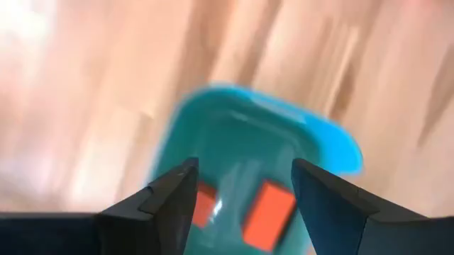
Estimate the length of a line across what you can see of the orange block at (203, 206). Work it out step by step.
Physical span ≈ 4.1 cm
Opposite edges: (200, 227), (208, 185)
Span in pixels = √((208 - 200)² + (227 - 185)²) = 43 px
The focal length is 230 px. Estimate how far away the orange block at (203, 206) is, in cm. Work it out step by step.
Distance = focal length · physical span / span in pixels = 230 · 4.1 / 43 = 21.9 cm
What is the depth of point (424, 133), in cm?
24.6
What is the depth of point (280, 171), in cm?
24.7
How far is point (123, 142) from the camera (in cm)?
24.7
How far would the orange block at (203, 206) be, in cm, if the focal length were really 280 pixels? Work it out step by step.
Distance = focal length · physical span / span in pixels = 280 · 4.1 / 43 = 26.7 cm
